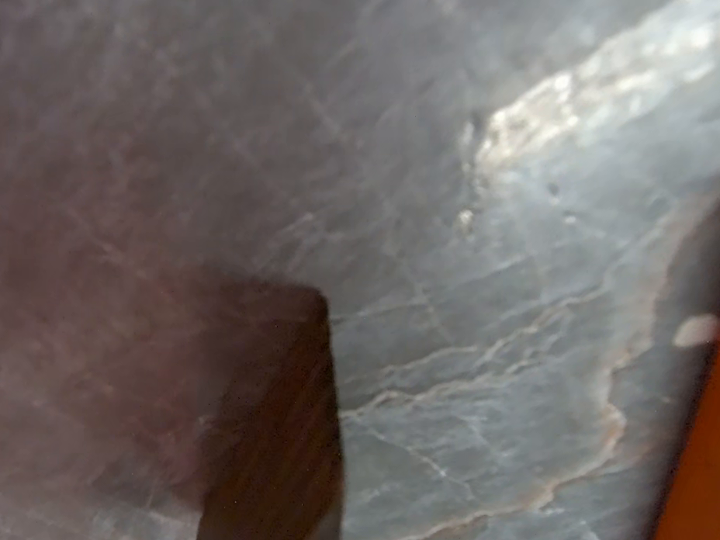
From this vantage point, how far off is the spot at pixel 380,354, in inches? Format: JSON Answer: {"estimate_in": 3.2}
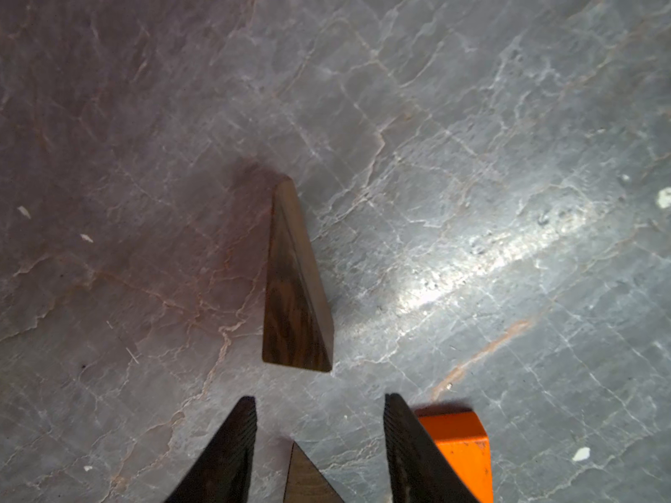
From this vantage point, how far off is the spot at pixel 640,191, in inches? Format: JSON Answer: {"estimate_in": 4.3}
